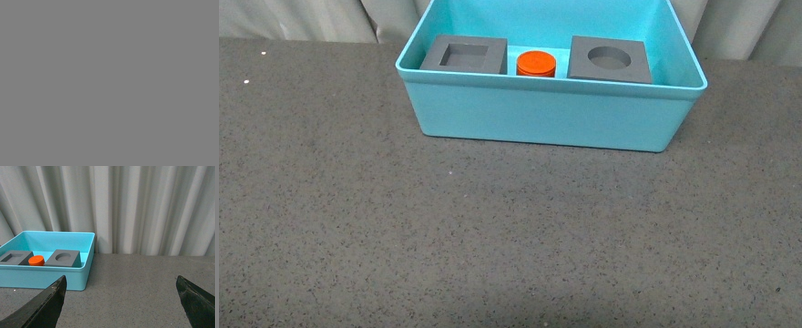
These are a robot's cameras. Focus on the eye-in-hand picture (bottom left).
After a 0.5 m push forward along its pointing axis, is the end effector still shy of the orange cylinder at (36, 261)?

nope

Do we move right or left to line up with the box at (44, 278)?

left

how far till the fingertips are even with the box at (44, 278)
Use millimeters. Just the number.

226

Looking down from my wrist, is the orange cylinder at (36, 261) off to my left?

yep

